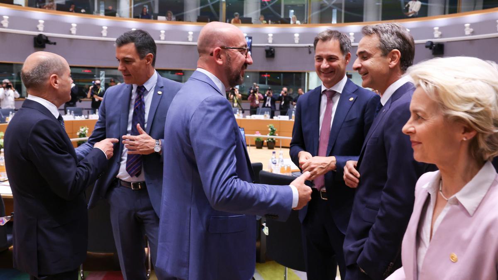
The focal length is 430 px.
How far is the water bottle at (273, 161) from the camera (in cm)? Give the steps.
Edges: (274, 150), (273, 172)
Actual span ≈ 27.5 cm
Apparent span = sqrt((274 - 273)^2 + (172 - 150)^2) = 22 px
Depth = focal length * actual span / apparent span = 430 * 27.5 / 22 = 537.5 cm
